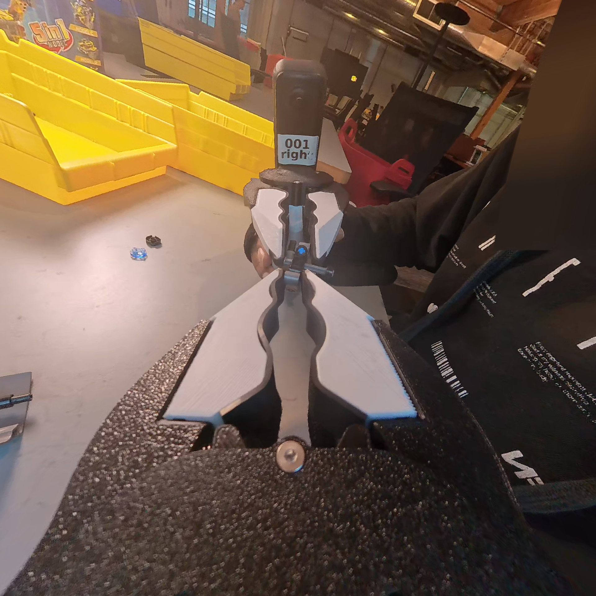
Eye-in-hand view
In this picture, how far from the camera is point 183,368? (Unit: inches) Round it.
About 3 in.
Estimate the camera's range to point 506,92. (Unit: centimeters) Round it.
About 483 cm.
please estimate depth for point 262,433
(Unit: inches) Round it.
About 7 in.
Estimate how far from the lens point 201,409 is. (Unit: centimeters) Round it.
About 6 cm.
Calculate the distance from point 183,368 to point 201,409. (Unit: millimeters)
About 17 mm.
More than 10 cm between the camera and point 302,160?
Yes.
